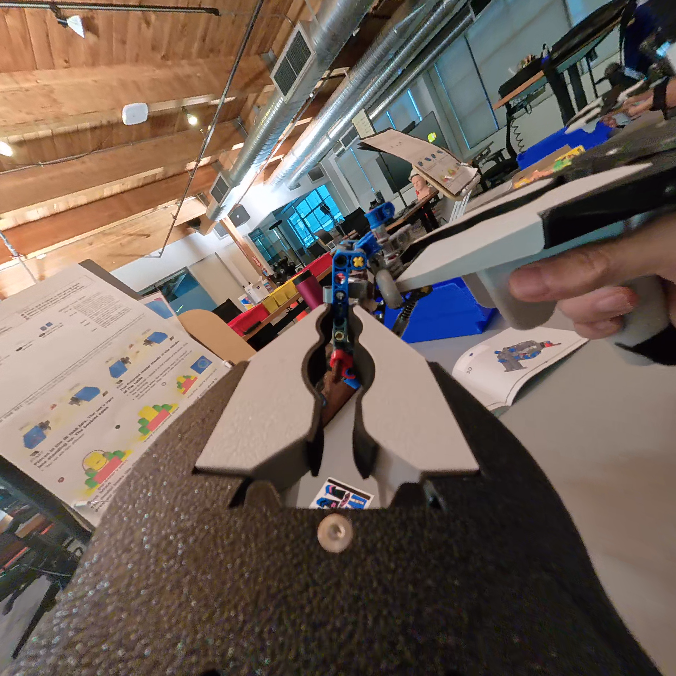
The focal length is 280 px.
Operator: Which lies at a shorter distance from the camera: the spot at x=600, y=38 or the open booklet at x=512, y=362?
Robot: the open booklet at x=512, y=362
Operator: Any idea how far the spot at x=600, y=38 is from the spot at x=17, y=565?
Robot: 4.35 m
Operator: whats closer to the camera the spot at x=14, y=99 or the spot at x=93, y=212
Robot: the spot at x=14, y=99
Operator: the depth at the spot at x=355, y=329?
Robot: 0.12 m
